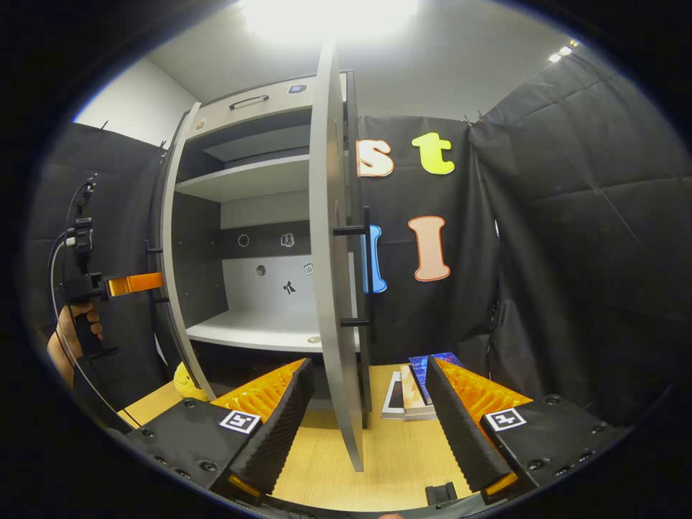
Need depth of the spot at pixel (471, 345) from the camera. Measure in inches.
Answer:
35.0 inches
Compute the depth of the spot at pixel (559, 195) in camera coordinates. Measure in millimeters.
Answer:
457 millimeters
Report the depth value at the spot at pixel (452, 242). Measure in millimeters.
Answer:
962 millimeters
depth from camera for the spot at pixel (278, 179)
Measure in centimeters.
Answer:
55.8 centimeters
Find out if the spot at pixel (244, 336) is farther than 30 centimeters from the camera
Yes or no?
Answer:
yes
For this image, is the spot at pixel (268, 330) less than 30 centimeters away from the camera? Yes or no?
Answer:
no
